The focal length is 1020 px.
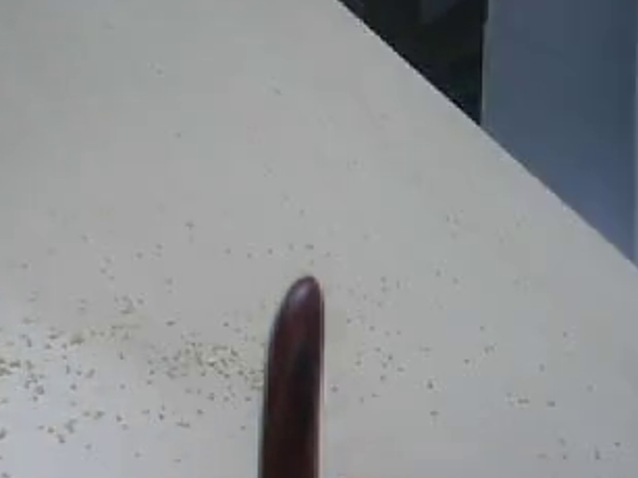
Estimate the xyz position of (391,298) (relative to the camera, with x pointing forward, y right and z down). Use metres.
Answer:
(0.413, 0.029, 0.024)

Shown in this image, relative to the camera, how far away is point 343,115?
0.51m

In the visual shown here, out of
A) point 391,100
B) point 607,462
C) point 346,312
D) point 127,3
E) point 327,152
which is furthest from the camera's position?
point 127,3

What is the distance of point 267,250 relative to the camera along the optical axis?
0.43m

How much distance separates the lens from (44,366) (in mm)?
369

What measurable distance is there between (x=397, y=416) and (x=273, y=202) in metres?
0.13

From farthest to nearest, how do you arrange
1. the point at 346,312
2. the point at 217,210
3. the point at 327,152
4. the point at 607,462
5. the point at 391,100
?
the point at 391,100, the point at 327,152, the point at 217,210, the point at 346,312, the point at 607,462

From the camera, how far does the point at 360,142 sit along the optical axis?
1.605 feet

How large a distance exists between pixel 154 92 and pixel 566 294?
8.69 inches

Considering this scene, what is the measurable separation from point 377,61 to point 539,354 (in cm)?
20.9

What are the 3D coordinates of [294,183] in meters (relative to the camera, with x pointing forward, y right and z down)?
(0.463, -0.011, -0.025)

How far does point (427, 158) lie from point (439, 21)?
0.37 metres

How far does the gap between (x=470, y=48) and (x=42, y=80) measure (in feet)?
1.46

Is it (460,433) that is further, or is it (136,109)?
(136,109)

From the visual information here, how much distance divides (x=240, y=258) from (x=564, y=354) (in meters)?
0.14

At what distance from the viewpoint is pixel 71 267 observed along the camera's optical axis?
409 millimetres

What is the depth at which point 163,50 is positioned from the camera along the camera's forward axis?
53.5cm

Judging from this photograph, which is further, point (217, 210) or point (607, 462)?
point (217, 210)

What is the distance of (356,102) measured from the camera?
0.51 metres

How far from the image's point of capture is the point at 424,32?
82.4cm

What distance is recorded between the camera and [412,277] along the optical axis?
423mm

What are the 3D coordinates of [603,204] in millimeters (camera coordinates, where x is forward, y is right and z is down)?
(641, 175, -21)

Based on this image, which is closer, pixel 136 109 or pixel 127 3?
pixel 136 109
